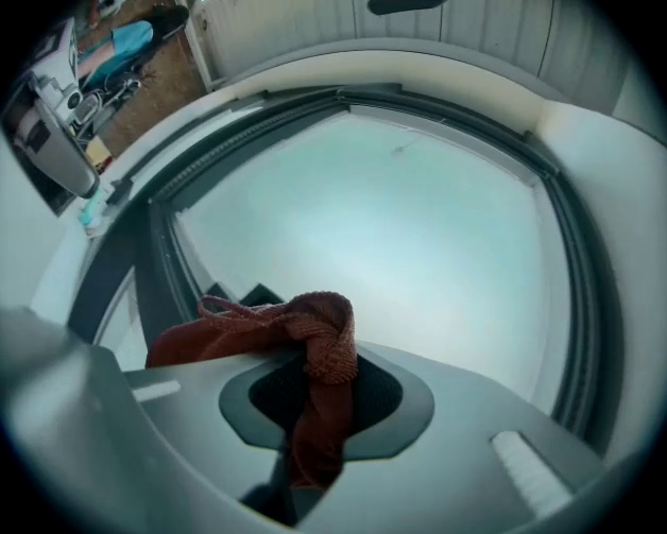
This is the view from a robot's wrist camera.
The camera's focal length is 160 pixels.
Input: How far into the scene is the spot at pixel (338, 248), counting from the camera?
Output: 8.6 in
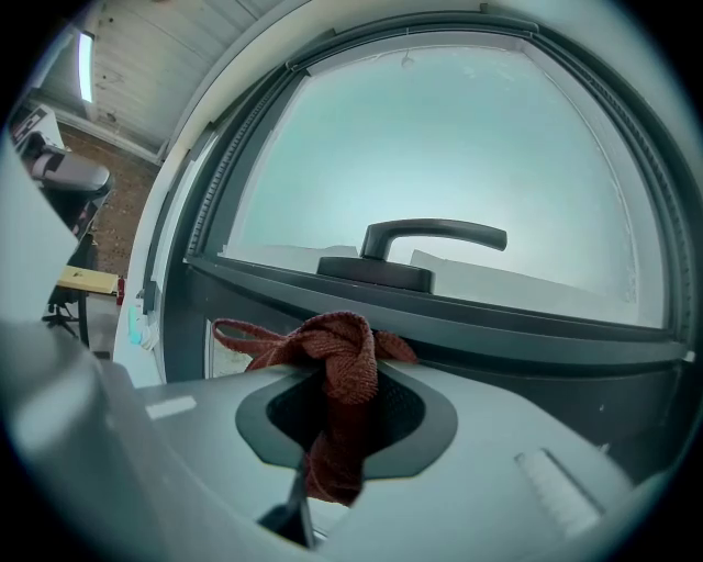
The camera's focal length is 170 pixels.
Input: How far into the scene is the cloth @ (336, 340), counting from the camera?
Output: 3.4 in
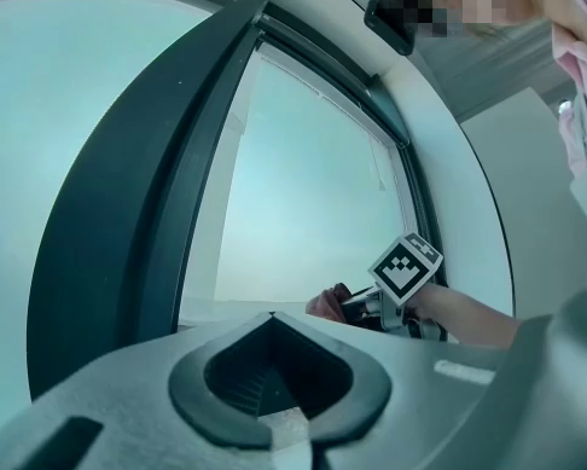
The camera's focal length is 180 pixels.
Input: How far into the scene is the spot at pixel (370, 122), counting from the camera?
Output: 26.8 in
